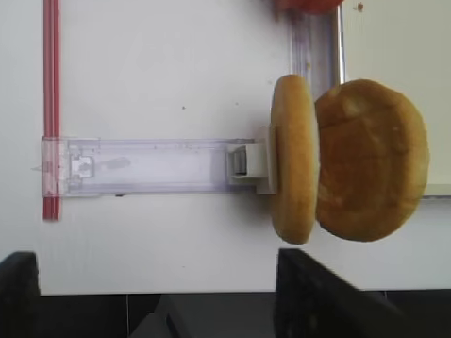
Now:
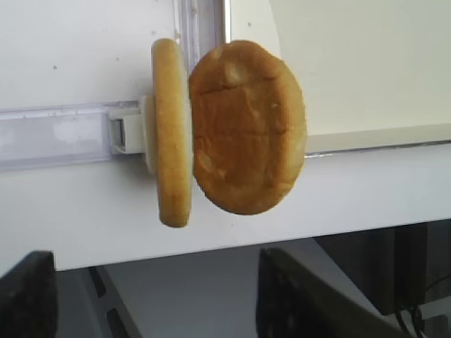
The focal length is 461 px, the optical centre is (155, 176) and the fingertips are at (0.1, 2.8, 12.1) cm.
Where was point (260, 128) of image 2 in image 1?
[381, 152]
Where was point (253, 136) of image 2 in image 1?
[373, 160]
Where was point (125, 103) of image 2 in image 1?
[243, 140]
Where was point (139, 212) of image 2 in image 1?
[248, 245]
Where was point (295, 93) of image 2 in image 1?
[416, 118]
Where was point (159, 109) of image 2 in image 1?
[288, 125]
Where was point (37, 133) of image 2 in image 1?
[163, 162]
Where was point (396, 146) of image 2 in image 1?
out of view
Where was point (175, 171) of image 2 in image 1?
[303, 177]
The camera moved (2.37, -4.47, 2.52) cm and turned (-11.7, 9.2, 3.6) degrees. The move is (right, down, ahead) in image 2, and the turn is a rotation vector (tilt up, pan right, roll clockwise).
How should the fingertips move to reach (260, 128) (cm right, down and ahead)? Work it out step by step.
In image 1: (381, 152)
Lens distortion: small
Corrected for the turn = (381, 152) rotated by (11.7, -9.2, -3.6) degrees = (296, 48)
Parallax in y = 48 - 128 = -80 px
Pixels from centre = 48 - 176 = -128 px
Depth = (focal length · move down - pixels from centre · move ahead) / parallax = (461 · (-4.47) - (-128) · 2.52) / (-80) = (-2060.67 - (-322.56)) / (-80) = -1738.11 / (-80) = 21.7 cm
Right of the camera = (x - centre x) · depth / focal length = (260 - 155) · 21.7 / 461 = 4.9 cm
Down from the camera = (y - centre y) · depth / focal length = (128 - 176) · 21.7 / 461 = -2.3 cm
From the fingertips = (right, down, depth) - fingertips = (4.9, -2.3, 21.7) - (0.1, 2.8, 12.1) = (4.8, -5.1, 9.6) cm
Between the fingers? no
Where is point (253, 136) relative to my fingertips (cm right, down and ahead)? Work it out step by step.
In image 1: (373, 160)
Lens distortion: small
Corrected for the turn = (373, 160) rotated by (11.7, -9.2, -3.6) degrees = (289, 56)
Parallax in y = 56 - 136 = -80 px
Pixels from centre = 56 - 176 = -120 px
Depth = (focal length · move down - pixels from centre · move ahead) / parallax = (461 · (-4.47) - (-120) · 2.52) / (-80) = (-2060.67 - (-302.4)) / (-80) = -1758.27 / (-80) = 22.0 cm
Right of the camera = (x - centre x) · depth / focal length = (253 - 155) · 22.0 / 461 = 4.7 cm
Down from the camera = (y - centre y) · depth / focal length = (136 - 176) · 22.0 / 461 = -1.9 cm
From the fingertips = (right, down, depth) - fingertips = (4.7, -1.9, 22.0) - (0.1, 2.8, 12.1) = (4.6, -4.7, 9.9) cm
Between the fingers? no
